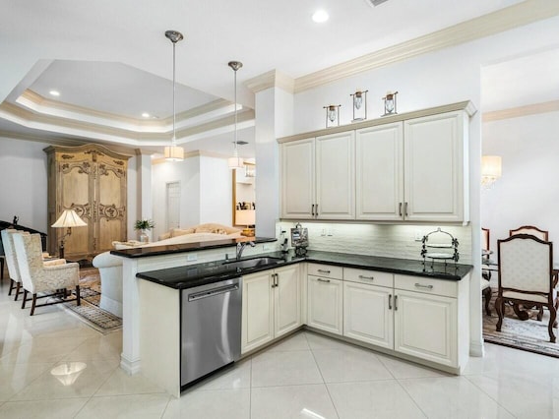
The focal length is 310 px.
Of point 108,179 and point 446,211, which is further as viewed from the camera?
point 108,179

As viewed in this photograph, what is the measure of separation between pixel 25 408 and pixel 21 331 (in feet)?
5.99

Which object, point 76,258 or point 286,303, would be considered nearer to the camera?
point 286,303

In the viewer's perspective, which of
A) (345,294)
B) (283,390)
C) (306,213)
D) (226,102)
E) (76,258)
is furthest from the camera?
(76,258)

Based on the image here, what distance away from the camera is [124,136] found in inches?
302

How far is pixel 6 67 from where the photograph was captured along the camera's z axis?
3.84 metres

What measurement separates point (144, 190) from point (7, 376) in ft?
21.0

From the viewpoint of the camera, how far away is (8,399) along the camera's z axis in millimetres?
2350

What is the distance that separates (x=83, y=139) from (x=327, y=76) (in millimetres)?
6204

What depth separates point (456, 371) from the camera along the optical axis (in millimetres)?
2600

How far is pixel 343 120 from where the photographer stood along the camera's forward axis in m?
3.87

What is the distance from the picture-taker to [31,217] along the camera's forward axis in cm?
709

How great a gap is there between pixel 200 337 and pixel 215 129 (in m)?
5.33

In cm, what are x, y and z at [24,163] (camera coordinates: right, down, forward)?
(-567, -102, 701)

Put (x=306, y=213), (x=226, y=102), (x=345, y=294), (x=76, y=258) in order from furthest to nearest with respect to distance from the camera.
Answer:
(x=76, y=258) > (x=226, y=102) > (x=306, y=213) > (x=345, y=294)

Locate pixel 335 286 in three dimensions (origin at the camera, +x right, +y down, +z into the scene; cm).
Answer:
(58, 81, 327)

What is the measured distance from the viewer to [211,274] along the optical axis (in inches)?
103

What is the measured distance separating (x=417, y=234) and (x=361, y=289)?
885 millimetres

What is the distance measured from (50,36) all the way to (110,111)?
3.84 m

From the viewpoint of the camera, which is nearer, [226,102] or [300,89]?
[300,89]

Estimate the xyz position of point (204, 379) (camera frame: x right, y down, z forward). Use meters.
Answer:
(-0.62, 1.40, 2.58)

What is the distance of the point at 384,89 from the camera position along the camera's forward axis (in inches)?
140

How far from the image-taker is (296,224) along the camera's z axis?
160 inches
